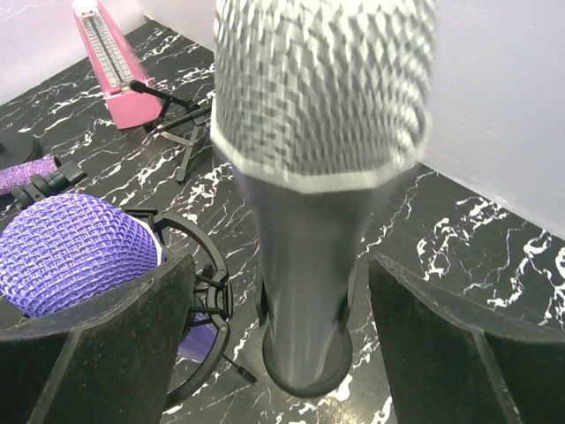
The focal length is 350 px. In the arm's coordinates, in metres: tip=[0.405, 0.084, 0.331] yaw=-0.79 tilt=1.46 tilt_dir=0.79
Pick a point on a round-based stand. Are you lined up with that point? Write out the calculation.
Round-based stand: at (340, 353)
Going straight down, the gripper lands at: (294, 381)
Gap right in the picture ≈ 0.056 m
Gap up in the picture ≈ 0.029 m
Picture right, in the arm's axes = (cos(yaw), sin(yaw)) = (cos(-0.79), sin(-0.79)) = (0.704, -0.710)
Picture up, in the arm's axes = (-sin(yaw), cos(yaw)) = (0.710, 0.704)
Move = gap right * picture right + gap up * picture up = 0.056 * (0.704, -0.710) + 0.029 * (0.710, 0.704) = (0.060, -0.019) m
Goal = tip + move = (0.405, 0.084) + (0.060, -0.019) = (0.465, 0.065) m
Length of the move = sqrt(0.060^2 + (-0.019)^2) = 0.063 m
Lined up (within 0.02 m)? 0.063 >= 0.02, so no
